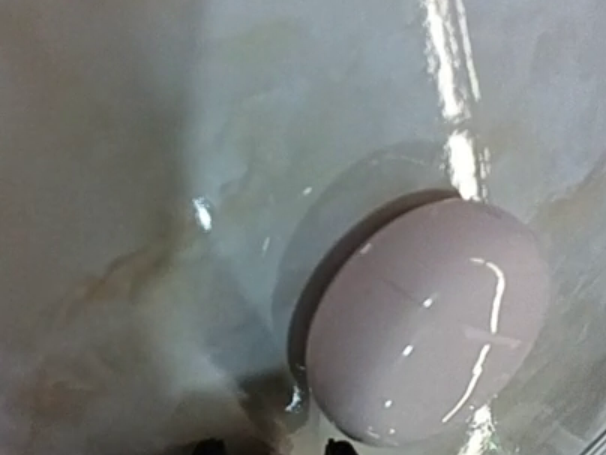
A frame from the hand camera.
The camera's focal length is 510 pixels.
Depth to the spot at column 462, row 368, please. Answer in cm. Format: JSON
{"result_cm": 8.3}
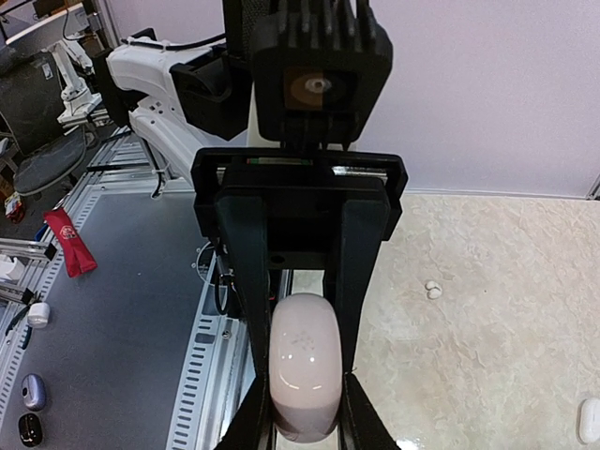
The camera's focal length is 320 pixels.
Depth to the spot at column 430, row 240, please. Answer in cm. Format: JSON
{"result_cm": 49.3}
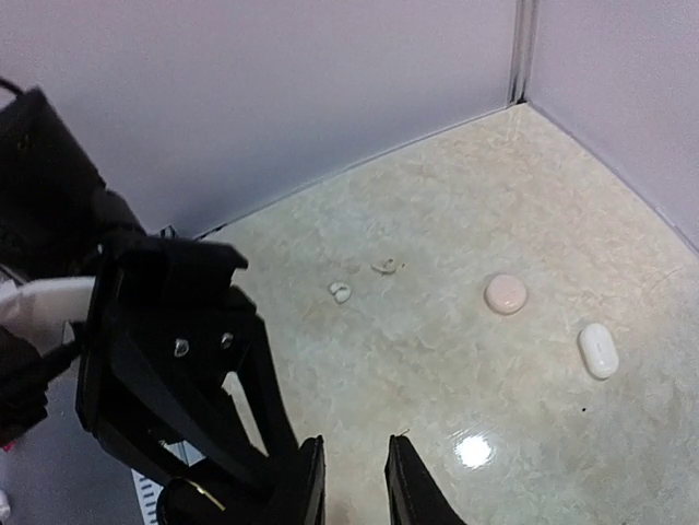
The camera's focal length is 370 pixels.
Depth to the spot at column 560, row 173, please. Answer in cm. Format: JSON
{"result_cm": 52.5}
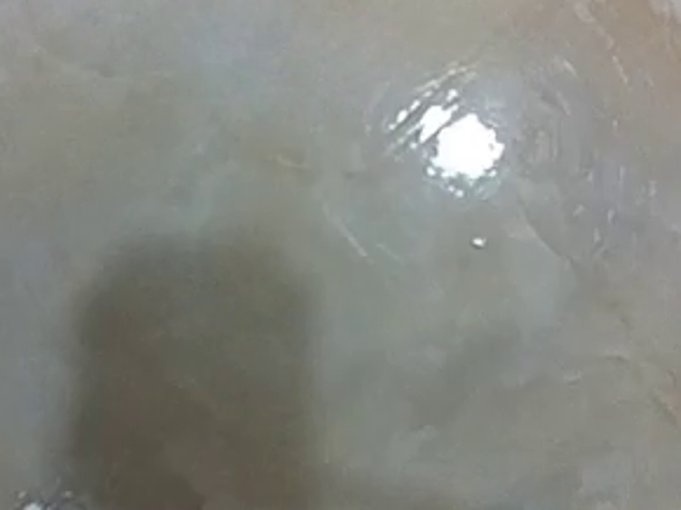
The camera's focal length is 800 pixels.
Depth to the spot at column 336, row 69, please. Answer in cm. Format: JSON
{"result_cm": 12.3}
